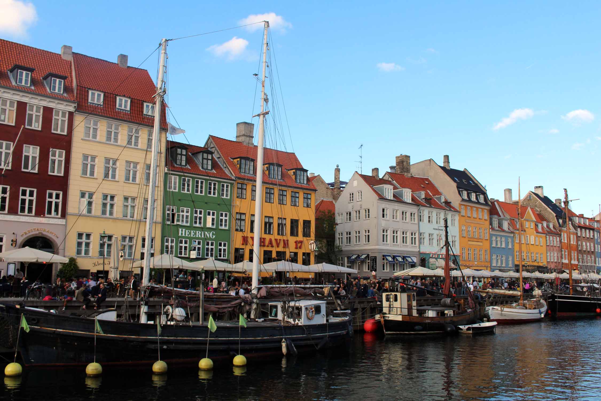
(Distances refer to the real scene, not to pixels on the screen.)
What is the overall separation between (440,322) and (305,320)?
12.5 meters

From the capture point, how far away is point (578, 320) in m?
49.2

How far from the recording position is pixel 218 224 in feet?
159

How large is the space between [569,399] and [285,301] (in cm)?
1289

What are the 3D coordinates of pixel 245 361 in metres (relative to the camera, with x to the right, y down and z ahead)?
(-2.32, 6.73, 22.23)

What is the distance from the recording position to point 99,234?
41000 millimetres

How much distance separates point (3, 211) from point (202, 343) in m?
22.9

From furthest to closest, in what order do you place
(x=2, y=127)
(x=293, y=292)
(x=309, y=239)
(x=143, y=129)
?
(x=309, y=239) > (x=143, y=129) > (x=2, y=127) > (x=293, y=292)

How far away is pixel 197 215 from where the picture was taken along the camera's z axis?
47.1 meters

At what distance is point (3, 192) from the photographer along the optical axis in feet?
123

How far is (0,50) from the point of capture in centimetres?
3997

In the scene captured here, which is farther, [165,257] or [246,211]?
[246,211]

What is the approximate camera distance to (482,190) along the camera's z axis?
77562 millimetres

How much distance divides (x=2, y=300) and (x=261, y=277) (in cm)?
2110

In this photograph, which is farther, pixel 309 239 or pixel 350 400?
pixel 309 239

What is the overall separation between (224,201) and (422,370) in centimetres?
2970

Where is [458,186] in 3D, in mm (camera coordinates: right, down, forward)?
(21220, -1844, 71188)

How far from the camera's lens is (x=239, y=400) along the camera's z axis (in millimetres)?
17172

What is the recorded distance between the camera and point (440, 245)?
2616 inches

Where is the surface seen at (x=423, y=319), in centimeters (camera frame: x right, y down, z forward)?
(784, 762, 3391)

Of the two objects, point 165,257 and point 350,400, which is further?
point 165,257

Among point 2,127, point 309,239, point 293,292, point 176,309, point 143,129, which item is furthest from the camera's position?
point 309,239

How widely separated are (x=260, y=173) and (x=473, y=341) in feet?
55.4
